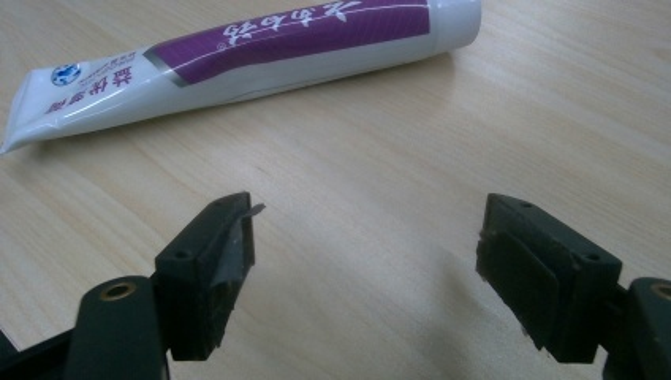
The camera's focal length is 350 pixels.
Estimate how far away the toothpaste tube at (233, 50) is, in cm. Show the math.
Real span ~ 2.9 cm
Edge pixels: (228, 24), (244, 98)
Apparent span = sqrt((244 - 228)**2 + (98 - 24)**2) = 76 px
Depth = focal length * real span / apparent span = 350 * 2.9 / 76 = 13.4 cm
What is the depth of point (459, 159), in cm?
14.3
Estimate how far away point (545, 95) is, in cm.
15.6
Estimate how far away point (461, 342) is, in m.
0.113
